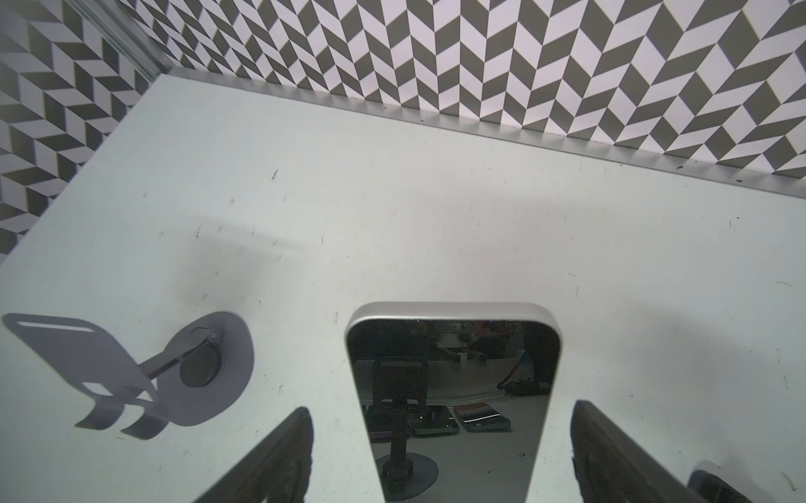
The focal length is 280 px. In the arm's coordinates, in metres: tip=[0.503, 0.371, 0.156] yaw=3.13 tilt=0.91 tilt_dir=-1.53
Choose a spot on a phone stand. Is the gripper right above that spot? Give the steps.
Phone stand: at (200, 371)
Where the gripper would land: (433, 412)
Offset right in the picture: about -0.194 m
Offset up in the picture: about 0.027 m
Picture right, in the arm's axes = (cos(yaw), sin(yaw)) = (cos(3.13), sin(3.13)) = (-1.000, 0.012)
Picture up, in the arm's axes = (-sin(yaw), cos(yaw)) = (-0.012, -1.000)
Move = offset right * picture right + offset up * picture up = -0.194 * (-1.000, 0.012) + 0.027 * (-0.012, -1.000) = (0.194, -0.029) m
Goal = tip + move = (0.503, 0.371) + (0.194, -0.029) = (0.697, 0.342) m
Length of the move = sqrt(0.194^2 + (-0.029)^2) = 0.196 m
Lined up (within 0.02 m)? 0.196 >= 0.02, so no
